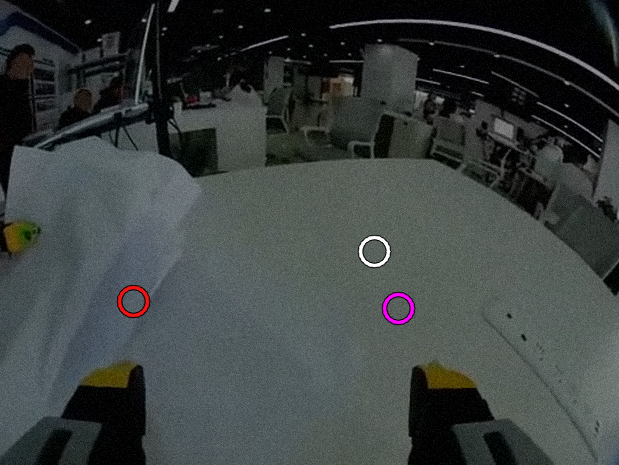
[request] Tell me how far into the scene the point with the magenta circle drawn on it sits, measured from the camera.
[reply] 22.3 centimetres
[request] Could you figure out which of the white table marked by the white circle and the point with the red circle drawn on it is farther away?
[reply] The white table marked by the white circle
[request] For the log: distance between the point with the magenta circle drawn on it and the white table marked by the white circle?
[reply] 8.9 centimetres
